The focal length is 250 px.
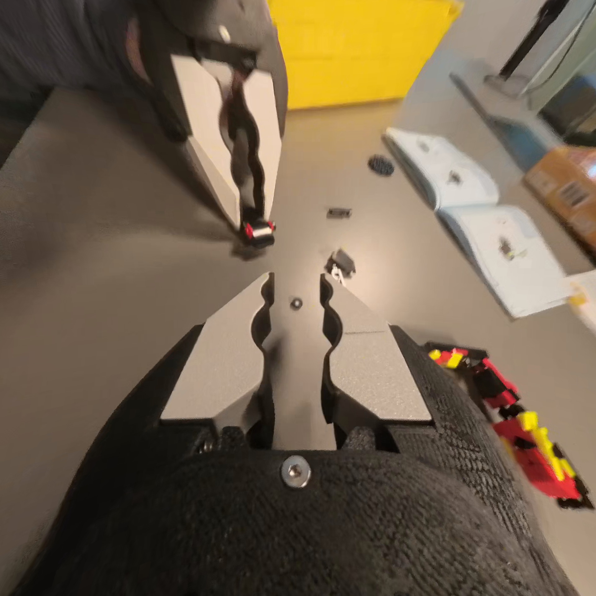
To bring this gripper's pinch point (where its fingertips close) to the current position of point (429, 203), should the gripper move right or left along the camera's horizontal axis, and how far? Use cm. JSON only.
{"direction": "right", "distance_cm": 14.8}

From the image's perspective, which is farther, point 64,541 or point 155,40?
point 155,40

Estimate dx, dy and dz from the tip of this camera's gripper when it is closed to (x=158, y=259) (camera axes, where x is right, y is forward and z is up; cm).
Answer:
(-9.7, 2.1, 1.3)

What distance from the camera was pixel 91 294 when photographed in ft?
0.502

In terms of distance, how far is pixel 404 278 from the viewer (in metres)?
0.220

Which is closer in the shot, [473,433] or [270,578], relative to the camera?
[270,578]

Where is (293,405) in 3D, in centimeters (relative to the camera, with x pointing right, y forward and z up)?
(-0.3, 15.0, -6.5)

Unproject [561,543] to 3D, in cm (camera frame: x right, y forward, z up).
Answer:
(15.5, 14.7, -14.5)

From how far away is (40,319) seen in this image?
0.140 meters

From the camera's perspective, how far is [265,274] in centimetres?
12.7

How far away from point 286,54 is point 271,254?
0.211 meters

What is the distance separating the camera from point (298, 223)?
0.222 m

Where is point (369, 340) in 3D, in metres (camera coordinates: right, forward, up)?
(0.025, 0.088, -0.015)

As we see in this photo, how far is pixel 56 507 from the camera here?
0.108 metres

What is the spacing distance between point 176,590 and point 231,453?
19mm

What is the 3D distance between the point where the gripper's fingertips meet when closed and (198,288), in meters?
0.070

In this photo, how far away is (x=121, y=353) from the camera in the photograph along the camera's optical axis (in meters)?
0.142

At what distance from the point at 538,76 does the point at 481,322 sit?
379.5 cm

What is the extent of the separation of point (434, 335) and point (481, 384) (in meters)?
0.044

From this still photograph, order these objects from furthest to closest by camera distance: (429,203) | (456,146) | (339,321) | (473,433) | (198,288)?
(456,146) > (429,203) > (198,288) > (339,321) > (473,433)

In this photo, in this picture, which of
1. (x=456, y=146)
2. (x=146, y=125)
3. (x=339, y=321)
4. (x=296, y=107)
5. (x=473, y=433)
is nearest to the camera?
(x=473, y=433)

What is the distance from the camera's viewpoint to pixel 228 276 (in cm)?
18.1

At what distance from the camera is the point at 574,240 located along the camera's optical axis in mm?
316

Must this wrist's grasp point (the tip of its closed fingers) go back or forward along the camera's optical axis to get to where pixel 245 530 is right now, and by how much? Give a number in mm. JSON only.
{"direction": "back", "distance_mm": 111}

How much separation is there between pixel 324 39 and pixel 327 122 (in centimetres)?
7.4

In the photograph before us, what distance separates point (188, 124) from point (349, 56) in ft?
0.806
